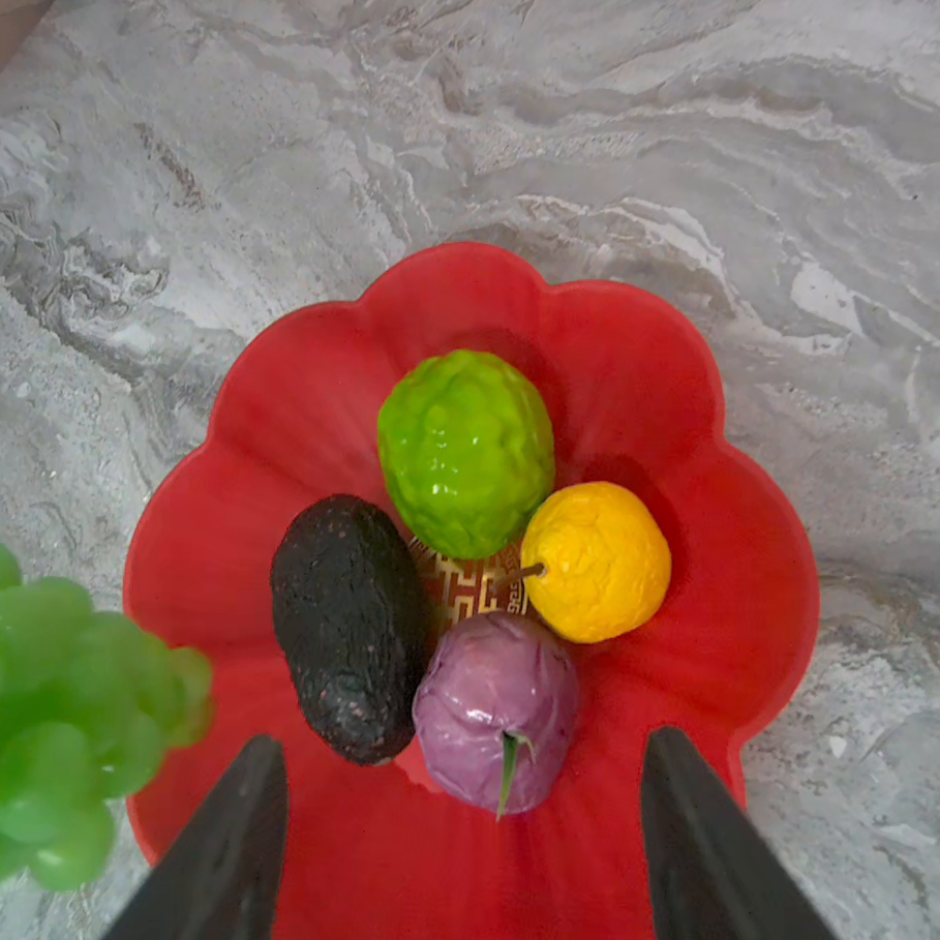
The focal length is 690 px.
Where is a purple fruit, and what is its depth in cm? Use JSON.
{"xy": [498, 689], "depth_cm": 21.6}
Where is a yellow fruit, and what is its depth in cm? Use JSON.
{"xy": [596, 543], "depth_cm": 22.7}
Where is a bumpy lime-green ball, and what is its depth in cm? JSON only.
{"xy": [464, 422], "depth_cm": 24.2}
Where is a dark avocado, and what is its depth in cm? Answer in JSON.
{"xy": [340, 573], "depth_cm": 24.9}
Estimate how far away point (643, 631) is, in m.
0.253
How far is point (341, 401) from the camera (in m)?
0.328
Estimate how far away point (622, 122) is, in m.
0.367
